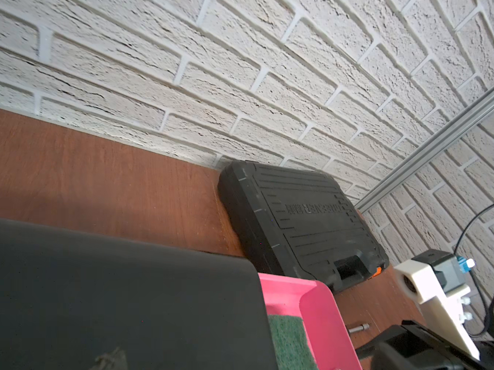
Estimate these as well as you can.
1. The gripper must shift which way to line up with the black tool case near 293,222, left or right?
right
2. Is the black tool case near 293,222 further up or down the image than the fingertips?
Up
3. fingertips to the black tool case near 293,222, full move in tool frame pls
Right by 7.6cm / down by 12.8cm / forward by 32.9cm
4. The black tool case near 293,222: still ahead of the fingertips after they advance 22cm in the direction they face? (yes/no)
Yes
